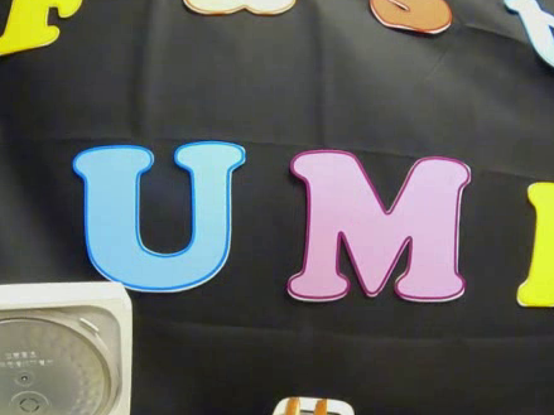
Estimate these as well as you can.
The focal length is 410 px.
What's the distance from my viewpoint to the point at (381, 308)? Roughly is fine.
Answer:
~72 centimeters
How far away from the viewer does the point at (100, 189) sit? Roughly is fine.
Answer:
~71 centimeters
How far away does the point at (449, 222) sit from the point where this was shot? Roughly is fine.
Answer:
~73 centimeters
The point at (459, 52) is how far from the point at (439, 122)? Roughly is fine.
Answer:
~22 centimeters
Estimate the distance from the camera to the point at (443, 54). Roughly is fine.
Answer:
~76 centimeters
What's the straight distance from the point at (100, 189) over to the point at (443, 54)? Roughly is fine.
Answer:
~78 centimeters
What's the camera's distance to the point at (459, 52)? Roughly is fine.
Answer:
~77 centimeters
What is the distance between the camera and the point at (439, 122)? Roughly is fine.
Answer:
~75 centimeters
